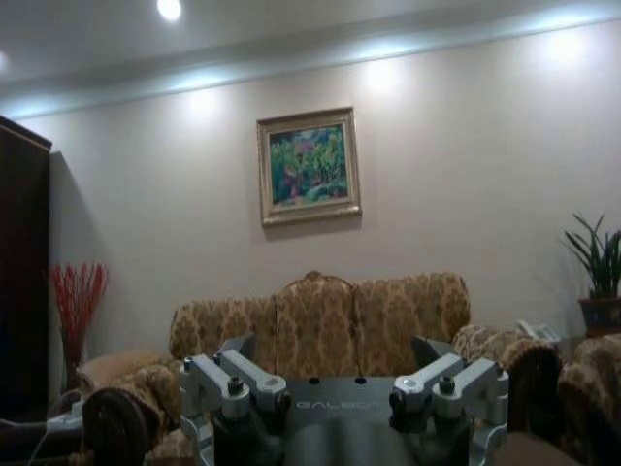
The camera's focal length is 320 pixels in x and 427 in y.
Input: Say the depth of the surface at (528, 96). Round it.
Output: 2.5 metres
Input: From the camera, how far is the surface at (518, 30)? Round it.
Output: 2.6 metres
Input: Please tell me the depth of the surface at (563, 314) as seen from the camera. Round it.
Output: 2.3 metres
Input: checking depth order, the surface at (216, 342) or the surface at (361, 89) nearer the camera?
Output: The surface at (216, 342)
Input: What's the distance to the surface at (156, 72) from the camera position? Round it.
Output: 2.7 metres
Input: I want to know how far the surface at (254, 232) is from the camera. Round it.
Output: 2.6 metres
